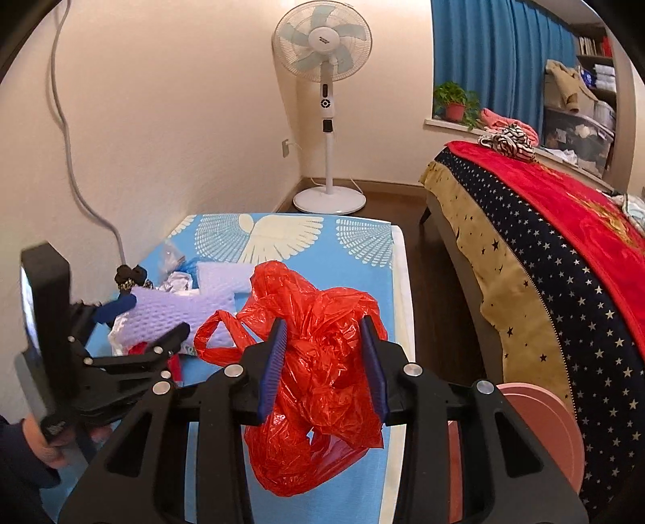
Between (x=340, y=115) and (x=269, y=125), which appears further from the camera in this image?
(x=340, y=115)

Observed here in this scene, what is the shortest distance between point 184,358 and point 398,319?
0.845 ft

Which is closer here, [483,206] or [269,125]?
[483,206]

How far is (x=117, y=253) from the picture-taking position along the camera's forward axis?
0.327m

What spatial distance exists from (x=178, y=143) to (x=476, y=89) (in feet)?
7.147

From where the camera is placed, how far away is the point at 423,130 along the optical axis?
1.204m

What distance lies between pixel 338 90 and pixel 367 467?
1.506 m

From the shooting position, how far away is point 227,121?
621 mm

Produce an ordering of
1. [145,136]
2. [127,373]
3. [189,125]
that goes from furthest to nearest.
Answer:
[189,125], [145,136], [127,373]

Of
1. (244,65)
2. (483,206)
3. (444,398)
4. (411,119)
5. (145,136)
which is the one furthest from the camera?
(411,119)

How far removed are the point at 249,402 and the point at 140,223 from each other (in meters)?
0.469

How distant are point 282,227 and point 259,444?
0.393 m

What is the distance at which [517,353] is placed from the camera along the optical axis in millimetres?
297

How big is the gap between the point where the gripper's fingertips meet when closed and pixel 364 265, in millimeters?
236

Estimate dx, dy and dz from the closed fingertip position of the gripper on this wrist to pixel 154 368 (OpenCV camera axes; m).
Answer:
(-0.118, 0.036, 0.003)

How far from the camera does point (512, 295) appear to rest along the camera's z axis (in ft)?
1.126

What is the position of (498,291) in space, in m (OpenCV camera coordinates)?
(0.335, 0.050, 0.386)

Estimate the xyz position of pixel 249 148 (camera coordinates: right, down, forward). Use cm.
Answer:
(-26.4, -41.8, 79.7)

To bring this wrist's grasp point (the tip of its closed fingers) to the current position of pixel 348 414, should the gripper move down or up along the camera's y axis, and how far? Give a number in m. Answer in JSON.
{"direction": "down", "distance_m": 0.035}

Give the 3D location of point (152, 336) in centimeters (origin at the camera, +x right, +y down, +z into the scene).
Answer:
(-18.6, 7.8, 21.6)

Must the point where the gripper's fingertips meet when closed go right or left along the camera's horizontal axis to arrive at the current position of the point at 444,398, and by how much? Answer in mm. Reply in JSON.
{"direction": "right", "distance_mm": 36}

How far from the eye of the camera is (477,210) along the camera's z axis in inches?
21.02

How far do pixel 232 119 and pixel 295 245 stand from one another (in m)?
0.537

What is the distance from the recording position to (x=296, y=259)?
388 millimetres

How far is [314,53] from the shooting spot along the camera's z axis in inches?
31.22

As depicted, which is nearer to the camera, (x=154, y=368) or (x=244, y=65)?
(x=154, y=368)

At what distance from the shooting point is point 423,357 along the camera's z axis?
0.636 m
